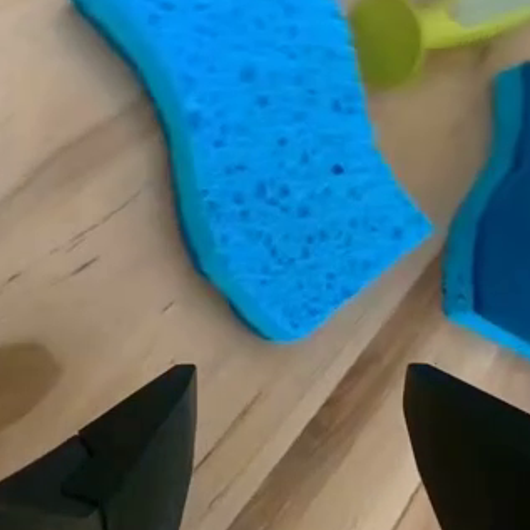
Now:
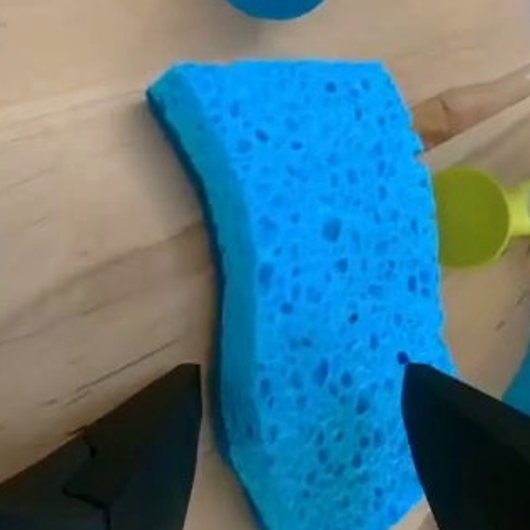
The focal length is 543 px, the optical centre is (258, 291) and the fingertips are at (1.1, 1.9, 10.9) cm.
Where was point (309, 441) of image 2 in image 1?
[258, 243]
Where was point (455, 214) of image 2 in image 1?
[373, 37]
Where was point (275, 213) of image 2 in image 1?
[192, 68]
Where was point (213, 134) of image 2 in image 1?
[127, 13]
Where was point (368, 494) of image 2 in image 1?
[320, 278]
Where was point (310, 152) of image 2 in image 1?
[215, 11]
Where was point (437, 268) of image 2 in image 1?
[360, 87]
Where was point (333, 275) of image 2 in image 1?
[256, 110]
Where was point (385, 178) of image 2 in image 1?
[293, 18]
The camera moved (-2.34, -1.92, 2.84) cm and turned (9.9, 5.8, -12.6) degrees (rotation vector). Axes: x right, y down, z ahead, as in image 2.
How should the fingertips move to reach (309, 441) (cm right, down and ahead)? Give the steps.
Match in image 1: (258, 243)
Lens distortion: small
Without the rotation = (258, 243) rotated by (-9.9, -5.8, 12.6) degrees = (203, 331)
Parallax in y = 331 - 441 = -110 px
Pixels from centre = 331 - 291 = 40 px
Depth = (focal length × move down - pixels from centre × move ahead) / parallax = (543 × (-1.92) - 40 × 2.84) / (-110) = (-1042.56 - 113.6) / (-110) = -1156.16 / (-110) = 10.5 cm
Right of the camera = (x - centre x) × depth / focal length = (309 - 258) × 10.5 / 543 = 1.0 cm
Down from the camera = (y - centre y) × depth / focal length = (441 - 291) × 10.5 / 543 = 2.9 cm
Offset = (right, down, depth) - fingertips = (1.0, 2.9, 10.5) - (1.1, 1.9, 10.9) = (-0.1, 1.0, -0.4) cm
Between the fingers? yes
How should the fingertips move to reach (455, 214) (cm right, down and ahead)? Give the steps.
Match in image 1: (373, 37)
Lens distortion: small
Without the rotation = (373, 37) rotated by (-9.9, -5.8, 12.6) degrees = (350, 169)
Parallax in x = 350 - 455 = -105 px
Pixels from centre = 350 - 258 = 92 px
Depth = (focal length × move right - pixels from centre × move ahead) / parallax = (543 × (-2.34) - 92 × 2.84) / (-105) = (-1270.62 - 261.28) / (-105) = -1531.9 / (-105) = 14.6 cm
Right of the camera = (x - centre x) × depth / focal length = (455 - 258) × 14.6 / 543 = 5.3 cm
Down from the camera = (y - centre y) × depth / focal length = (214 - 291) × 14.6 / 543 = -2.1 cm
Offset = (right, down, depth) - fingertips = (5.3, -2.1, 14.6) - (1.1, 1.9, 10.9) = (4.2, -4.0, 3.7) cm
Between the fingers? no
